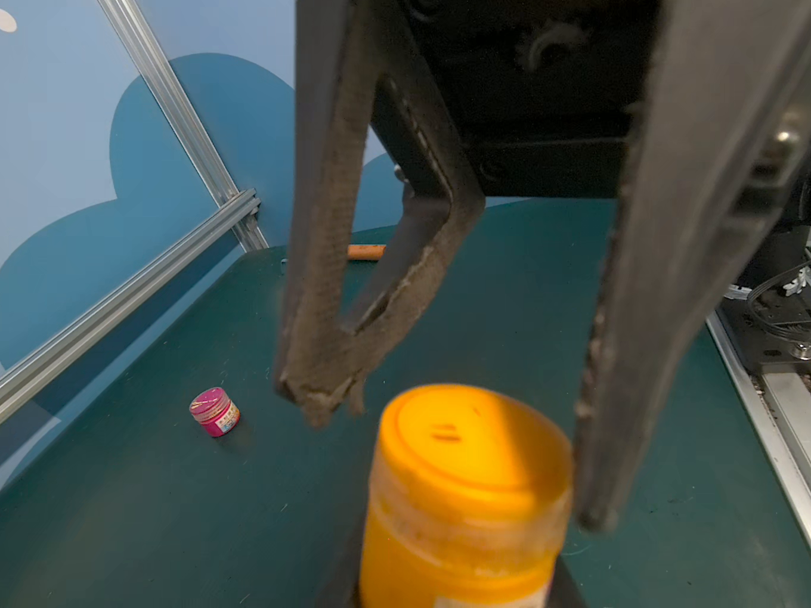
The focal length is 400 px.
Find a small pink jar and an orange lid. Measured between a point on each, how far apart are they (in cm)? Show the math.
Small pink jar: at (215, 410), depth ≈ 37.9 cm
Orange lid: at (473, 455), depth ≈ 6.5 cm
Offset in the image plane ≈ 23.4 cm
Depth offset = 37.9 - 6.5 = 31.4 cm
Straight-line distance = √(offset in the image plane² + depth offset²) = √(23.4² + 31.4²) = 39.2 cm
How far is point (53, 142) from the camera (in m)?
0.496
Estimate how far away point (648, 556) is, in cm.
22.5
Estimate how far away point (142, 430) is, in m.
0.423
